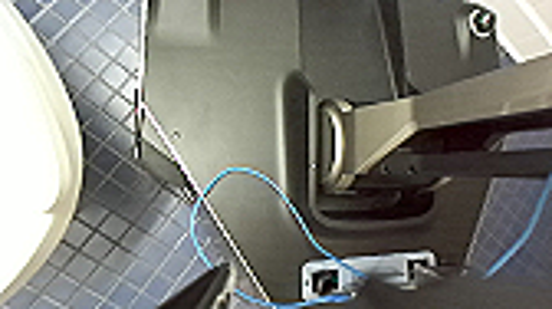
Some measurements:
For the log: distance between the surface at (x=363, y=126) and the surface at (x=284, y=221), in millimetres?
Around 166 mm.

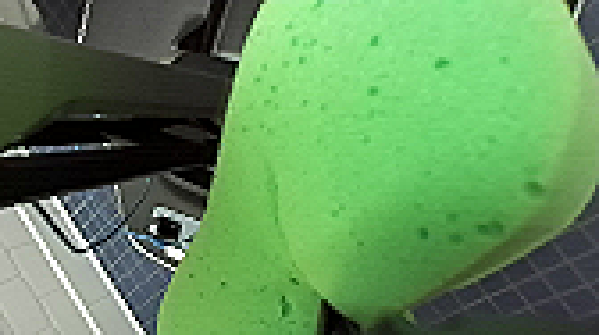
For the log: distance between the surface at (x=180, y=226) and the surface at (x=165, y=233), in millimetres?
Around 27 mm.

